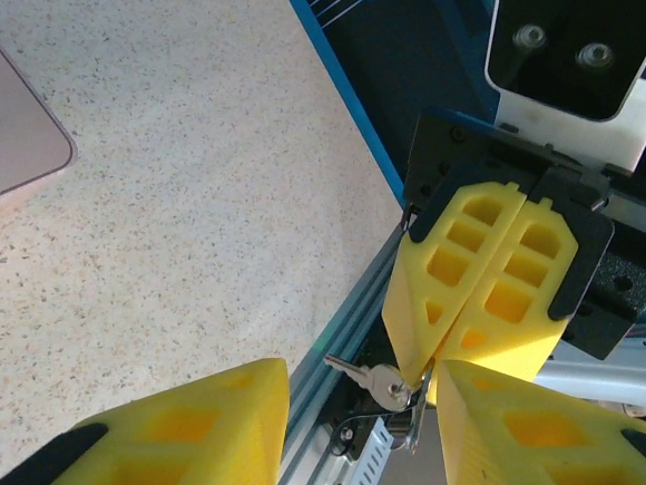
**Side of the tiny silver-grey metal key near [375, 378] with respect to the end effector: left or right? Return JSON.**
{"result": "right"}

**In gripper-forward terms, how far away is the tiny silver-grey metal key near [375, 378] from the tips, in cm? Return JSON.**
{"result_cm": 27.7}

